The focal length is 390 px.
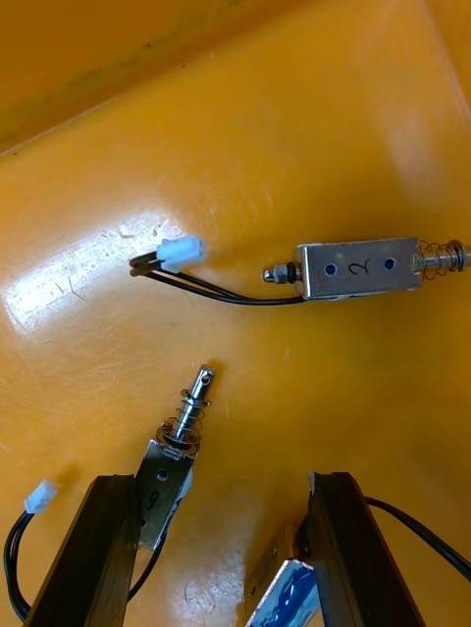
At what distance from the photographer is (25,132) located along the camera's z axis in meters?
0.112

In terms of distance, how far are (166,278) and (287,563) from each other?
86 mm

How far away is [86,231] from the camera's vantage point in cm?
11.6

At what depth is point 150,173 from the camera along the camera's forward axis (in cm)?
11.4

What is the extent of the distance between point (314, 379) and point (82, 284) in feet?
0.250

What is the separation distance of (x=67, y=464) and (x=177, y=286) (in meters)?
0.069

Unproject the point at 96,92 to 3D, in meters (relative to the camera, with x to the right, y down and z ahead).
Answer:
(-0.037, -0.060, 0.109)

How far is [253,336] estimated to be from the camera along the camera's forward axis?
0.117 meters

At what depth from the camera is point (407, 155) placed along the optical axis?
0.362 feet

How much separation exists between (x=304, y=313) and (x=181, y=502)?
0.234ft

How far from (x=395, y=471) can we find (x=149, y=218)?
10.8cm

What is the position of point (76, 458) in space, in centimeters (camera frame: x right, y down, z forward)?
(-4.8, 4.9, 12.2)

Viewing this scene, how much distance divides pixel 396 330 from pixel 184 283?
2.54 inches

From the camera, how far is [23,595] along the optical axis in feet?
0.418

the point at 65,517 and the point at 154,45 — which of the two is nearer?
the point at 154,45

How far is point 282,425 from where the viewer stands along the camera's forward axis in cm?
11.9

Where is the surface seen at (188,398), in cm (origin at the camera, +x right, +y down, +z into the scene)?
(-1.1, 2.8, 11.6)

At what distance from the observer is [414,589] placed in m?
0.122

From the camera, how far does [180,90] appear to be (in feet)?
0.365
